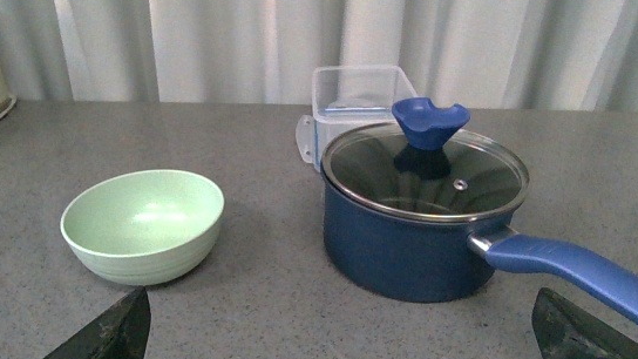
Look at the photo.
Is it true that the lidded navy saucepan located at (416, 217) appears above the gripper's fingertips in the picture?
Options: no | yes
yes
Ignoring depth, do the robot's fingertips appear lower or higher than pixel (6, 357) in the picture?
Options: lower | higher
higher
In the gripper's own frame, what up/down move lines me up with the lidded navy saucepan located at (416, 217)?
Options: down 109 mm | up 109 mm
down 109 mm
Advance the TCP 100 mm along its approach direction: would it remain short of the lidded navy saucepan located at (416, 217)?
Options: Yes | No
Yes
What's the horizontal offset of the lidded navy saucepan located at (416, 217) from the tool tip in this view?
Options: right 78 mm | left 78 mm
right 78 mm
